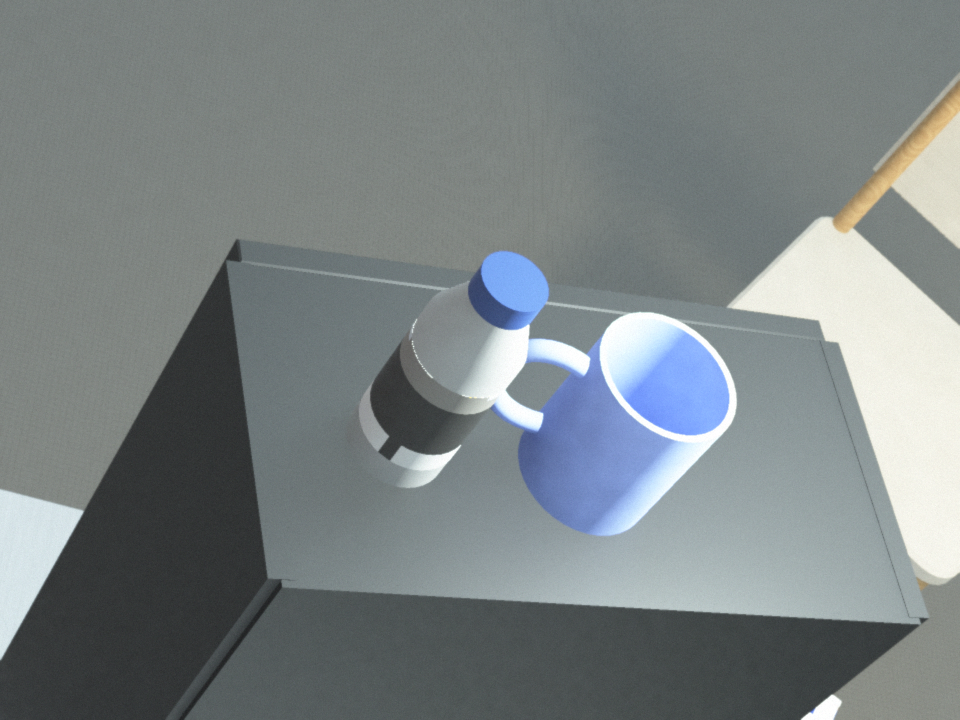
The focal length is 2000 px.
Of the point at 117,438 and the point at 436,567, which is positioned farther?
the point at 117,438

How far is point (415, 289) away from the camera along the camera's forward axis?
947 mm

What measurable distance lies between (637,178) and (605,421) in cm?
255.7

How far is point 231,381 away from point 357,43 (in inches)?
96.37

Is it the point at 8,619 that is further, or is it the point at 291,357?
the point at 8,619

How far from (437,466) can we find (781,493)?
0.198 metres

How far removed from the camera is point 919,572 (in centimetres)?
248.2

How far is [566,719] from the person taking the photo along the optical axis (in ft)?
3.241

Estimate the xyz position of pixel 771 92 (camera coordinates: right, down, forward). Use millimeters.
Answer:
(538, -494, 3690)

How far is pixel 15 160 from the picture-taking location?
9.244 feet

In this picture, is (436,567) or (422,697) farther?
(422,697)

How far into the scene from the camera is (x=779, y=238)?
3457 mm

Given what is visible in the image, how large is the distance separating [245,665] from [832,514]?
0.302m

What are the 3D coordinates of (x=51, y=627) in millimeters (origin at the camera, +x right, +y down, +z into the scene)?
(-236, 148, 1103)

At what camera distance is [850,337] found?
104.64 inches

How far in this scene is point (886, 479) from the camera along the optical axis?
8.299 ft

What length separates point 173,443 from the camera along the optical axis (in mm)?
946

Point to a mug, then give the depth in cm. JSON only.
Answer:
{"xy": [603, 438], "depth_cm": 86.2}
